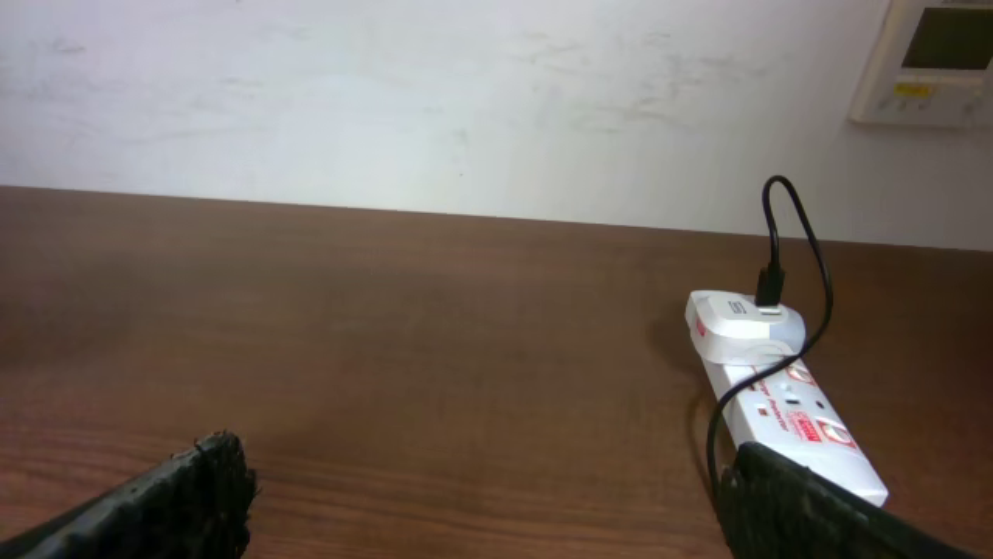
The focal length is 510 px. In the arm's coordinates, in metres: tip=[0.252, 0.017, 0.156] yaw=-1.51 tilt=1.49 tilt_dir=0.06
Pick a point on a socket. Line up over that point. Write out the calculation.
Socket: pixel (792, 427)
Going straight down, the gripper lands: below the image
Error right in the image ≈ 0.182 m
Error up in the image ≈ 0.152 m
Image right, in the arm's axes = (cos(yaw), sin(yaw)) = (cos(-1.51), sin(-1.51)) = (0.061, -0.998)
Image up, in the arm's axes = (-sin(yaw), cos(yaw)) = (0.998, 0.061)
Move = error right × image right + error up × image up = 0.182 × (0.061, -0.998) + 0.152 × (0.998, 0.061) = (0.163, -0.172) m
Goal = tip + move = (0.252, 0.017) + (0.163, -0.172) = (0.415, -0.155) m
Length of the move = √(0.163² + (-0.172)²) = 0.237 m
Already lined up (within 0.02 m)? 0.237 ≥ 0.02, so no
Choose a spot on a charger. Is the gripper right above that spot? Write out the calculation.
Charger: pixel (747, 320)
Going straight down, the gripper lands: below the image
Error right in the image ≈ 0.174 m
Error up in the image ≈ 0.218 m
Image right, in the arm's axes = (cos(yaw), sin(yaw)) = (cos(-1.51), sin(-1.51)) = (0.061, -0.998)
Image up, in the arm's axes = (-sin(yaw), cos(yaw)) = (0.998, 0.061)
Move = error right × image right + error up × image up = 0.174 × (0.061, -0.998) + 0.218 × (0.998, 0.061) = (0.228, -0.160) m
Goal = tip + move = (0.252, 0.017) + (0.228, -0.160) = (0.480, -0.143) m
Length of the move = √(0.228² + (-0.160)²) = 0.279 m
Lined up (within 0.02 m)? 0.279 ≥ 0.02, so no
